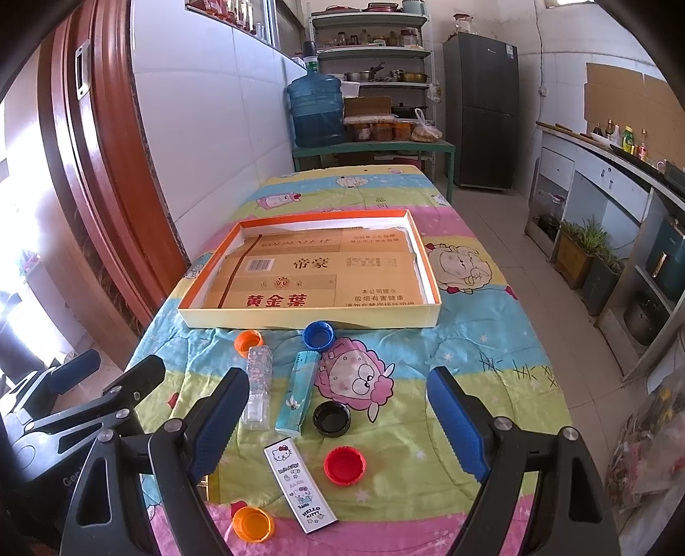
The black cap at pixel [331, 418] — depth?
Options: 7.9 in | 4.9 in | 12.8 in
7.9 in
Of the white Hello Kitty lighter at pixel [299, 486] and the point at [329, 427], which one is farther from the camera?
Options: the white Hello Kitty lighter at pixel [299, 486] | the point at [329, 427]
the point at [329, 427]
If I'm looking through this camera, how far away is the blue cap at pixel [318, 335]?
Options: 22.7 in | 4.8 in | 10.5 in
10.5 in
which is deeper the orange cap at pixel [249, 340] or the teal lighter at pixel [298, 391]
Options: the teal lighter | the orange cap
the orange cap
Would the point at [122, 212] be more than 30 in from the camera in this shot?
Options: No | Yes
No
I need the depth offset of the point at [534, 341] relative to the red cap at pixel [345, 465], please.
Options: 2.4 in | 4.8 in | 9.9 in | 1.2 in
2.4 in
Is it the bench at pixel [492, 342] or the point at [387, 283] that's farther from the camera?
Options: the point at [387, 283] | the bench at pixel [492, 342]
the point at [387, 283]
